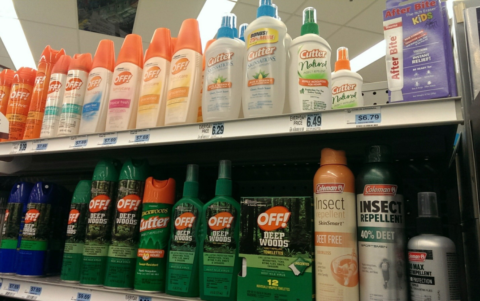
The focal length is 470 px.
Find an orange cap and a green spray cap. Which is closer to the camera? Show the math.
Orange cap: pixel (189, 36), depth ~ 71.5 cm
Green spray cap: pixel (224, 178), depth ~ 64.3 cm
Depths: 64.3 < 71.5
Answer: green spray cap
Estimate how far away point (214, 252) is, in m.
0.611
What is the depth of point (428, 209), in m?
0.547
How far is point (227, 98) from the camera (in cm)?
63.9
